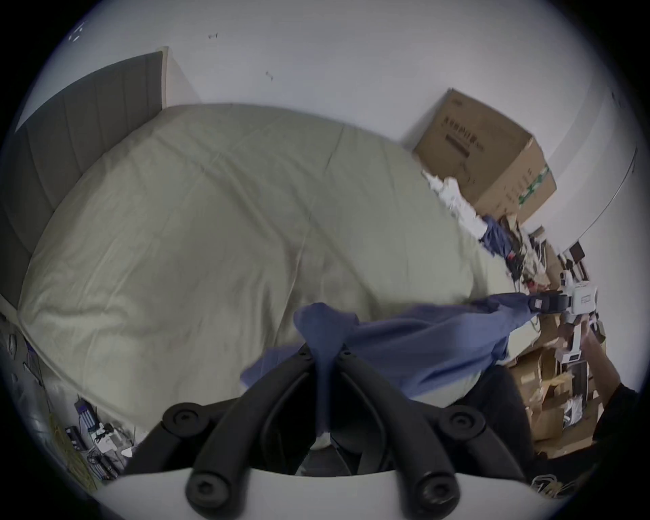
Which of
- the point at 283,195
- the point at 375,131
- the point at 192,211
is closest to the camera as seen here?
the point at 192,211

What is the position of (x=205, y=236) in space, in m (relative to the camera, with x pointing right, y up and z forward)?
(-0.196, 0.039, 0.274)

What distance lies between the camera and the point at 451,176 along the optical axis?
2.432 feet

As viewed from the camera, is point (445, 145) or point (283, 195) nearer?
point (283, 195)

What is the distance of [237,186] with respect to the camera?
354 mm

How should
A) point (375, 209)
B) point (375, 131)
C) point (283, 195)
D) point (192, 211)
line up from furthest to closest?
point (375, 131), point (375, 209), point (283, 195), point (192, 211)

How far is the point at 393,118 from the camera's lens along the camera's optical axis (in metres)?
0.848

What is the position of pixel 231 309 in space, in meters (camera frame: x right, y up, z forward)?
(-0.125, -0.066, 0.232)

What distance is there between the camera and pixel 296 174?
43.0 centimetres

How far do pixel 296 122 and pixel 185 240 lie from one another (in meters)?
0.679

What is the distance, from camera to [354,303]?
29.3 centimetres

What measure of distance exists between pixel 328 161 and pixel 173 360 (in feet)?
1.886

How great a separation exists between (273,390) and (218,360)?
187 millimetres

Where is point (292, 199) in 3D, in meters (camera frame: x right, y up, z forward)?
(-0.068, 0.126, 0.377)

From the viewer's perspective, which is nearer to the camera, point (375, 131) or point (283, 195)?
point (283, 195)

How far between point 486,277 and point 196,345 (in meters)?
0.757

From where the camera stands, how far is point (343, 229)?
0.372m

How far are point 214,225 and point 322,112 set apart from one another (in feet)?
2.998

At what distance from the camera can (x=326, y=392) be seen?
8.3 centimetres

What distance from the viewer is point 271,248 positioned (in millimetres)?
300

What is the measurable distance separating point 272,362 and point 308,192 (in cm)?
33.8

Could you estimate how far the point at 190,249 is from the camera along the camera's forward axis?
25.5 centimetres
